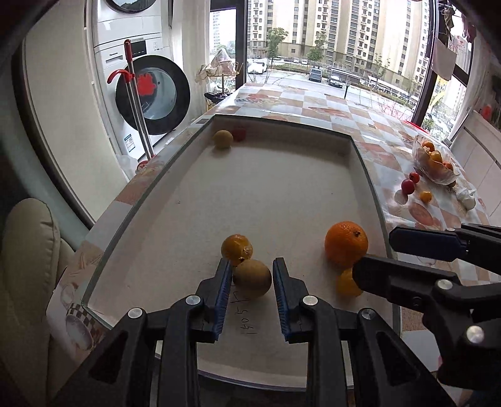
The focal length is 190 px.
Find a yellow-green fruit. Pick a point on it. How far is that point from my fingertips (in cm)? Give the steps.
Where the fingertips would meet: at (251, 264), depth ≈ 13.1 cm
Yellow-green fruit: at (223, 138), depth ≈ 24.3 cm
Ahead = object depth − fingertip depth = 24.3 − 13.1 = 11.2 cm
Right of the fingertips ≈ -3.8 cm
Down from the fingertips ≈ -13.6 cm
Distance = √(ahead² + right² + down²) = √(11.2² + (-3.8)² + (-13.6)²) = 18.0 cm
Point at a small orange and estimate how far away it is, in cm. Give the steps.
Position in the image: (236, 247)
Opposite edges: (223, 256), (249, 241)
Size in pixels = √((249 − 223)² + (256 − 241)²) = 30 px
True size ≈ 2.1 cm
Depth = focal length × true size ÷ size in pixels = 190 × 2.1 ÷ 30 = 13.3 cm
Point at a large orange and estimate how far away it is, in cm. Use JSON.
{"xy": [346, 244], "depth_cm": 12.8}
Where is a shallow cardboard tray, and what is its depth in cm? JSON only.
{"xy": [266, 194], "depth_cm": 19.9}
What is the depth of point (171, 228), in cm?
16.6
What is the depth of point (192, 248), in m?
0.154
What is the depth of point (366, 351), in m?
0.046
